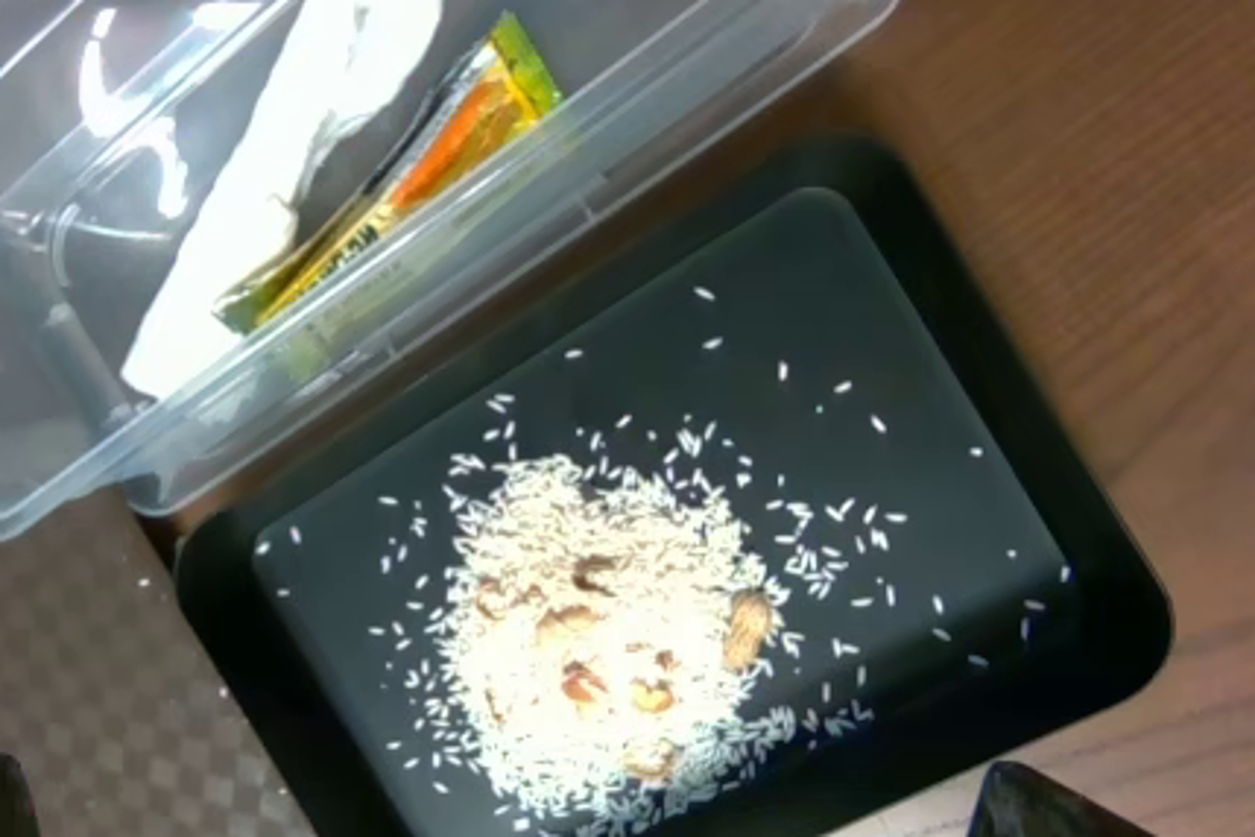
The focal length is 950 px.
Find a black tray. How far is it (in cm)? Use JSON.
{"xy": [805, 270], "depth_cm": 30.6}
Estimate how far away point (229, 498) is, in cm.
36.4
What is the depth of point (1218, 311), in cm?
27.9
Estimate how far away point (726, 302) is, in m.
0.31
